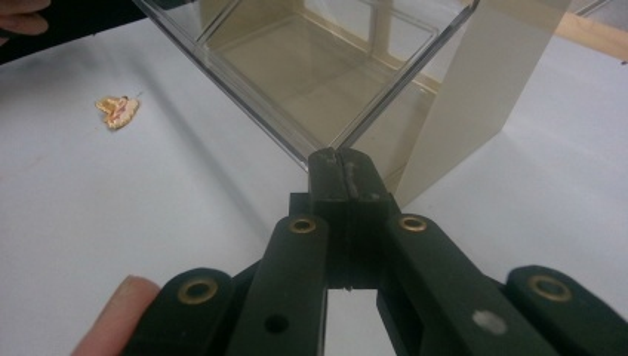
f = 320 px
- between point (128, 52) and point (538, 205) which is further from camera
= point (128, 52)
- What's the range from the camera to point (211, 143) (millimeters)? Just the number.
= 254
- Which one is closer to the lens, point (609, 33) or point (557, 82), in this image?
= point (557, 82)
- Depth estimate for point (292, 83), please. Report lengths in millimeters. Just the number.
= 288
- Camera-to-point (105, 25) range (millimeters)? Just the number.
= 395
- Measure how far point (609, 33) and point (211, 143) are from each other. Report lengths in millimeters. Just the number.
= 438
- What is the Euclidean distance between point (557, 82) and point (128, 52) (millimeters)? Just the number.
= 420
